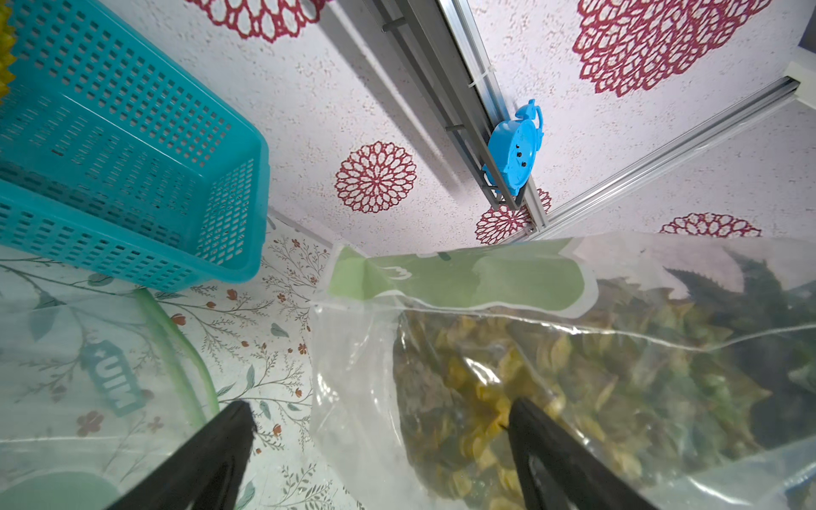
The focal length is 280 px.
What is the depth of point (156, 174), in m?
0.36
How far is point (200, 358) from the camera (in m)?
0.30
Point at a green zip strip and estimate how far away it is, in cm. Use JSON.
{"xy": [165, 332], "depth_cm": 29.0}
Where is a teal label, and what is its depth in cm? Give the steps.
Location: (106, 365)
Edges: (95, 344), (129, 412)
Span in pixels = √((129 − 95)² + (412 − 344)²) = 76 px
Real span ≈ 6.3 cm
Depth = focal length × real span / span in pixels = 280 × 6.3 / 76 = 23.2 cm
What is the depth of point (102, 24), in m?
0.29
